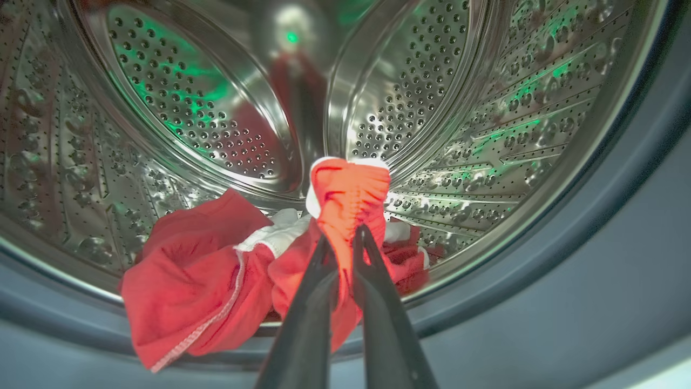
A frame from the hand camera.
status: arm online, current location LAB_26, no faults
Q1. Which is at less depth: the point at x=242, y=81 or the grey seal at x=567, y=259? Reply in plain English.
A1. The nearer one is the grey seal at x=567, y=259.

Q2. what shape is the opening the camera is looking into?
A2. Round, like a circle

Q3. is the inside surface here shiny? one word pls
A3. Yes

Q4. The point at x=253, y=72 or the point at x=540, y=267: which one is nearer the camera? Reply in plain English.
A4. The point at x=540, y=267, I think.

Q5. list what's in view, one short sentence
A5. A perforated metal drum, a grey rim, red and white fabric items, and a dark two-fingered gripper.

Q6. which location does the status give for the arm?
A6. The arm's location is LAB_26.

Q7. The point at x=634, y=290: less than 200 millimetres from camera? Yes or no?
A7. yes

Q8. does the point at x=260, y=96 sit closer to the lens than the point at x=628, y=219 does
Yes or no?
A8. no

